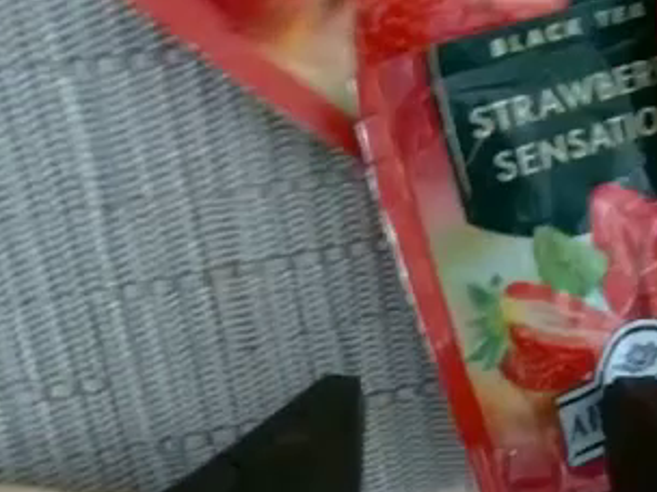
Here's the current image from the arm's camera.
pixel [381, 80] distance from pixel [506, 18] (centimeters):
1.9
pixel [165, 428] distance from viewpoint (centimeters):
10.7
distance camera to pixel [366, 238] (centimeters):
10.5
range to pixel [266, 247] (centimeters):
10.4
depth at pixel [500, 305] (centimeters):
9.7
Euclidean distance pixel [500, 305] to pixel [266, 247] (centimeters):
3.5
depth to pixel [506, 18] (centimeters):
9.3
